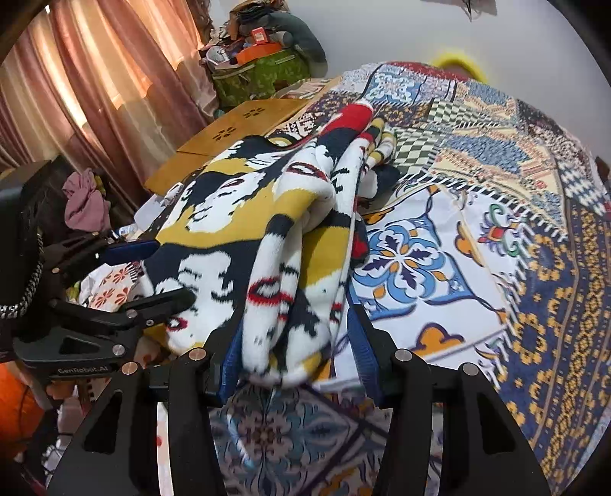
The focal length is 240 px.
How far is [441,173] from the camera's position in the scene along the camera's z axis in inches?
7.59

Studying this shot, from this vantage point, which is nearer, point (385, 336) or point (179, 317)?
point (385, 336)

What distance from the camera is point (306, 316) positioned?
0.11 m

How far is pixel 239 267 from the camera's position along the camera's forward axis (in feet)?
0.44

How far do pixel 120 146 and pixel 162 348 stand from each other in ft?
5.01

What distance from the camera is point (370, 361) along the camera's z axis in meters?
0.08

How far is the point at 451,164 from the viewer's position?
0.20 m

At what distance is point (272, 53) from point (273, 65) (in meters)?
0.09

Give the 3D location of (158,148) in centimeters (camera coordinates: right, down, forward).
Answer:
(-89.9, -68.2, 121.8)

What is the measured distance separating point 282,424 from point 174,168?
0.69 metres

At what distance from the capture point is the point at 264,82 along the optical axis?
1.13 m

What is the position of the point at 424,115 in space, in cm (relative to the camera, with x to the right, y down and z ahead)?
(24.4, -27.0, 35.4)

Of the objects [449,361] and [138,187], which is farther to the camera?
[138,187]

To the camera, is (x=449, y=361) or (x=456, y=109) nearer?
(x=449, y=361)

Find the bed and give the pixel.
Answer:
[535, 267]

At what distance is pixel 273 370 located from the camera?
0.09 meters

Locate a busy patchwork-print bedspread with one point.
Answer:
(535,183)

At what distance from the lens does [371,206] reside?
20.2 centimetres

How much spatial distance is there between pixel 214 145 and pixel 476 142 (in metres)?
0.62
